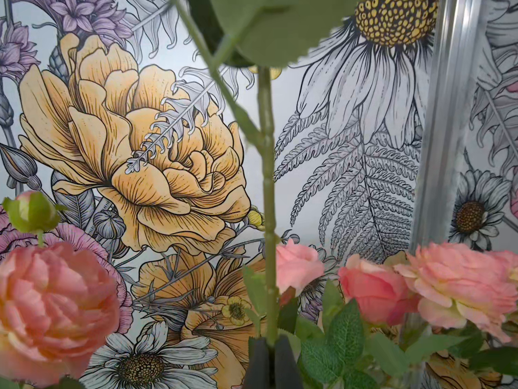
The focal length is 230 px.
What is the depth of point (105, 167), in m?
0.370
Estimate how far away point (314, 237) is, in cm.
42.0
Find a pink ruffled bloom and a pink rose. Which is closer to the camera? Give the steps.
Pink ruffled bloom: pixel (458, 278), depth ≈ 16.5 cm
Pink rose: pixel (372, 284), depth ≈ 20.5 cm
Comparison: 16.5 < 20.5
Closer: pink ruffled bloom
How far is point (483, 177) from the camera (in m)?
0.309
